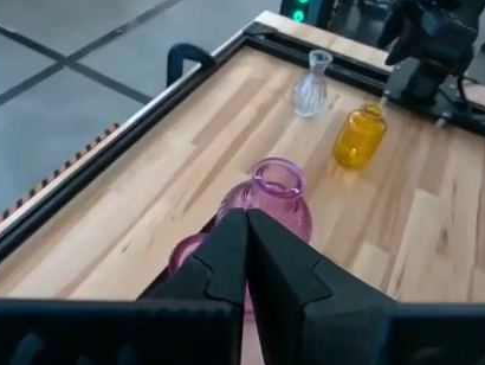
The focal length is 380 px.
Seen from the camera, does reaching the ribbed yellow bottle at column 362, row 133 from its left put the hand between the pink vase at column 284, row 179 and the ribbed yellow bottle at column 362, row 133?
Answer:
Yes.
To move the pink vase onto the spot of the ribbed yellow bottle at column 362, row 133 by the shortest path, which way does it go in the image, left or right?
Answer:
Right.
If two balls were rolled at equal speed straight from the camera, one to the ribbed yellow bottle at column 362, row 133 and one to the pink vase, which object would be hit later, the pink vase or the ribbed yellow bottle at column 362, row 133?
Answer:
The ribbed yellow bottle.
